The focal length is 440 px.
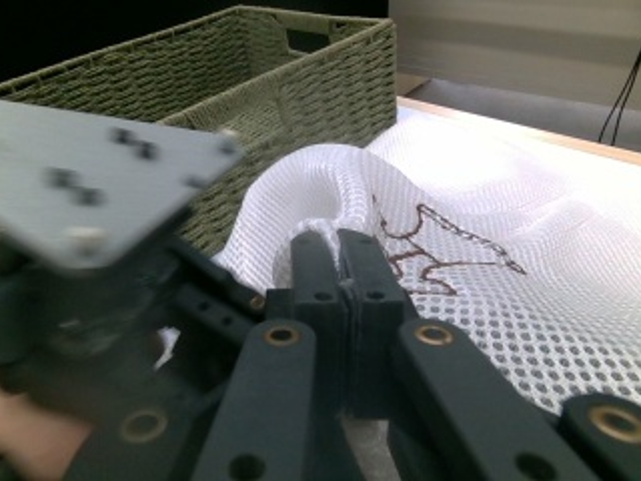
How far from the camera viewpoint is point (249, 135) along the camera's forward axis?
0.346 m

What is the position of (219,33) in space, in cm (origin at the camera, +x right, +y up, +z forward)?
(-13.0, 26.6, 54.7)

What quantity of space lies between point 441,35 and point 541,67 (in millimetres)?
346

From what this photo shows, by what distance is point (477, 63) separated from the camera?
4.992 ft

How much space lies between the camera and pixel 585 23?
127.6cm

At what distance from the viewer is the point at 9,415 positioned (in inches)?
5.14

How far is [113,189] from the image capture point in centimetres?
9.7

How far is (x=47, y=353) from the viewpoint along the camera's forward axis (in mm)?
121

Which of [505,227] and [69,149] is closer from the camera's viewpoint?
[69,149]

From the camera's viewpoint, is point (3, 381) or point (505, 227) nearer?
point (3, 381)

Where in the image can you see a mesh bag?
[569, 261]

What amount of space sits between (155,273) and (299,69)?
10.14 inches

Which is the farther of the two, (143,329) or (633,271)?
(633,271)

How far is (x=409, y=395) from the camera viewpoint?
0.067 metres

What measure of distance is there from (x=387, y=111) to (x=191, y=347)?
35.3 centimetres

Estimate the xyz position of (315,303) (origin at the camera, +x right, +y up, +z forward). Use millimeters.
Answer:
(-1, -11, 78)

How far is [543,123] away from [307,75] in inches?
48.46

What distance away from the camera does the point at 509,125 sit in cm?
45.7
